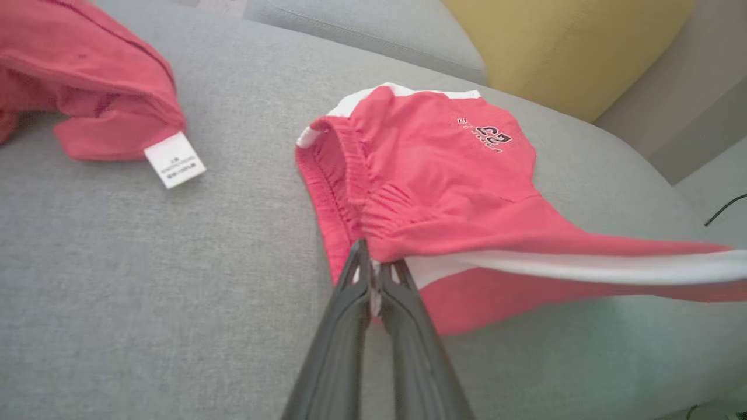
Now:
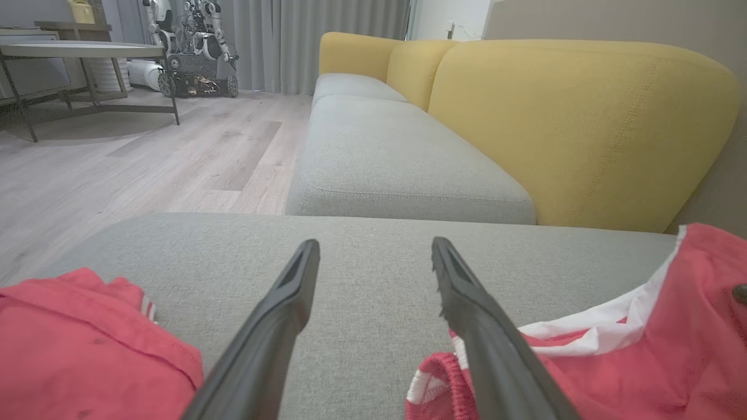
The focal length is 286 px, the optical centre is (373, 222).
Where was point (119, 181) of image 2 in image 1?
out of view
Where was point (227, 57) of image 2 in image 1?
out of view
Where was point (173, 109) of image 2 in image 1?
out of view
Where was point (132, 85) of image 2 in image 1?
out of view
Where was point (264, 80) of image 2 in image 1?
out of view
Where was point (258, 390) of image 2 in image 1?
on the gripper
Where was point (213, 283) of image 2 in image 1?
[173, 43]
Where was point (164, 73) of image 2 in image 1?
out of view
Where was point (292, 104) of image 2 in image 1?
out of view
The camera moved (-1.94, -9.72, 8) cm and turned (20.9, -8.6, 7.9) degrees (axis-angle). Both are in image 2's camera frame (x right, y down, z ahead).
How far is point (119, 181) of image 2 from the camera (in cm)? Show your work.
In image 1: out of view, so can't triangulate
Depth by eye ≈ 114.6 cm
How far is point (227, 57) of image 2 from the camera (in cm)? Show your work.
In image 1: out of view, so can't triangulate
Depth by eye ≈ 272.6 cm
